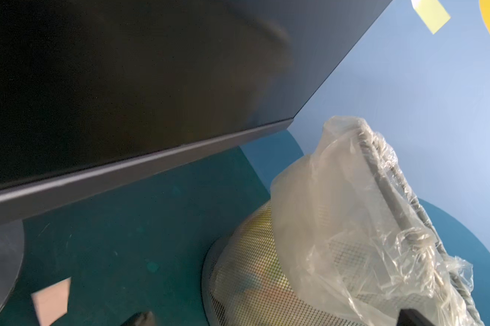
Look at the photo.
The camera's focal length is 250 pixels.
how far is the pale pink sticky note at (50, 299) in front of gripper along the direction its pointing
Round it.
8 cm along the approach axis.
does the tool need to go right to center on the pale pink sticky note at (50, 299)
nope
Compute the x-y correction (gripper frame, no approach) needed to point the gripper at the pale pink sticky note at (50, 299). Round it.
Move the gripper 19 cm to the left and 10 cm down.
